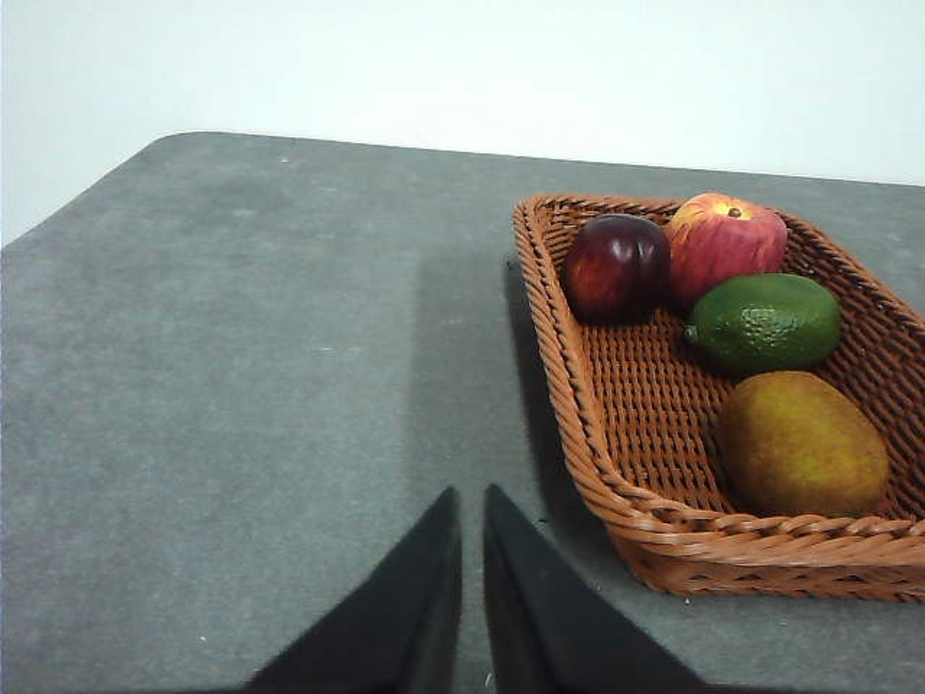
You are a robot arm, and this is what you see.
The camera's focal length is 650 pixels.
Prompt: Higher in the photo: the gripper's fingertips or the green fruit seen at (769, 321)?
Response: the green fruit seen at (769, 321)

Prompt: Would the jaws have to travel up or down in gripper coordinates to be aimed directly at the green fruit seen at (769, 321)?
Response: down

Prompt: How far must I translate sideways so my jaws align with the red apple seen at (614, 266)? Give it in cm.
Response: right by 7.8

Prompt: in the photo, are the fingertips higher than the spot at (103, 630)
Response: yes

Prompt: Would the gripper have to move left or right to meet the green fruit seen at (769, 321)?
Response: right

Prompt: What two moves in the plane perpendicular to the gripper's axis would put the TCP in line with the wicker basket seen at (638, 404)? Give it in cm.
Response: right by 8.3, down by 7.2

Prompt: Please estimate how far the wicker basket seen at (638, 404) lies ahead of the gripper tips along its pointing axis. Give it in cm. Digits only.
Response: 19.7

